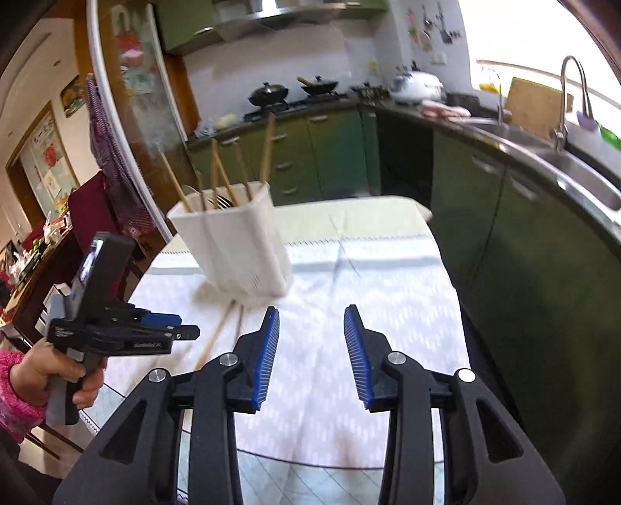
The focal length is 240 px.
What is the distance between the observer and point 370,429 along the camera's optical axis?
0.190m

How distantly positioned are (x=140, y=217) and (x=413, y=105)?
171.0 cm

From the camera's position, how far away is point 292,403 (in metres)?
0.229

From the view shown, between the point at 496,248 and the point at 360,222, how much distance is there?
0.563m

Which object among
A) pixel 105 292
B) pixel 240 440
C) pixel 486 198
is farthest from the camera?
pixel 486 198

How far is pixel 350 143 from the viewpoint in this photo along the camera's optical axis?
1.651 metres

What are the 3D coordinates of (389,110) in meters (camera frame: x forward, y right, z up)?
(1.079, 0.440, 0.794)

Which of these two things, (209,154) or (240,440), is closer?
(240,440)

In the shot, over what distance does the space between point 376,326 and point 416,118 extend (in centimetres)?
99.2

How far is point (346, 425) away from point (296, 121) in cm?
171.0

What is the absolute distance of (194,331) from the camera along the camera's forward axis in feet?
0.821

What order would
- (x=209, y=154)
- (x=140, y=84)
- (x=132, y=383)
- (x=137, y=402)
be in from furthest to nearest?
(x=209, y=154)
(x=140, y=84)
(x=132, y=383)
(x=137, y=402)

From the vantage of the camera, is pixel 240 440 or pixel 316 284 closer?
pixel 240 440

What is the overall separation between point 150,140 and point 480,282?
1.740 meters

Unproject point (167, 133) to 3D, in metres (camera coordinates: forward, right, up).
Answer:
(1.209, -0.917, 0.800)

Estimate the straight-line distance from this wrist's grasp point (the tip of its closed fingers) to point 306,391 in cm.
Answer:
15.8

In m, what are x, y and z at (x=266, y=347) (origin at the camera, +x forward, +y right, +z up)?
(0.091, -0.017, -0.037)

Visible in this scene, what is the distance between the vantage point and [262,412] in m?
0.225

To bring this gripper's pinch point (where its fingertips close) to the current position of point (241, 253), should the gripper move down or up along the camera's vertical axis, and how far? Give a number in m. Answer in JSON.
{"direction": "up", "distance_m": 0.040}

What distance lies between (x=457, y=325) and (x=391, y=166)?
1284 mm

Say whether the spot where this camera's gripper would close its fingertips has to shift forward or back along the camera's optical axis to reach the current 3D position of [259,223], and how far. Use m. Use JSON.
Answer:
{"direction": "forward", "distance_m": 0.137}

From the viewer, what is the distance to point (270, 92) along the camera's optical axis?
4.727ft

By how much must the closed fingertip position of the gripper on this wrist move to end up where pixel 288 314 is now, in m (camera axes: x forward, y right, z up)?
(0.194, -0.028, -0.043)

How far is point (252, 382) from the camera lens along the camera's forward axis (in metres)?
0.071

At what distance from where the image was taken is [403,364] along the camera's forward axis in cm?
7.3

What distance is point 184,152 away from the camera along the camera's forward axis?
146.7cm

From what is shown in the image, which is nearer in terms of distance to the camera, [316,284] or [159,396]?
[159,396]
